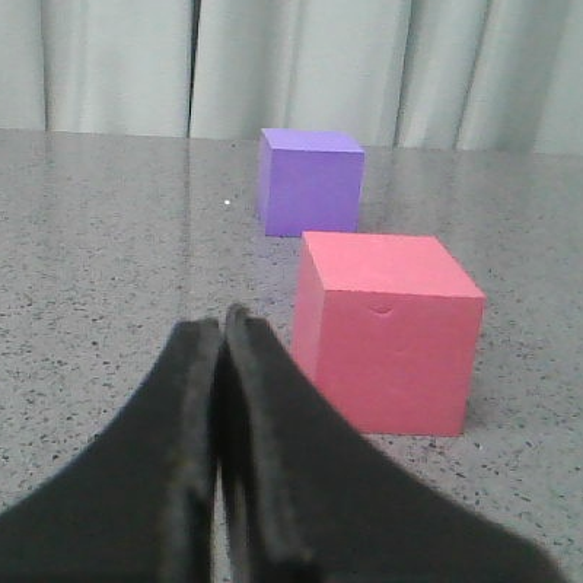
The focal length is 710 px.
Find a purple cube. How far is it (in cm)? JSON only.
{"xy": [311, 171], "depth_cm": 46.1}
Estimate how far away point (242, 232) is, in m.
0.478
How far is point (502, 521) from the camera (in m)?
0.236
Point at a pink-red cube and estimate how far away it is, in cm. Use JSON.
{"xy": [388, 312], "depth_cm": 26.1}
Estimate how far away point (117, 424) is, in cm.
8.4
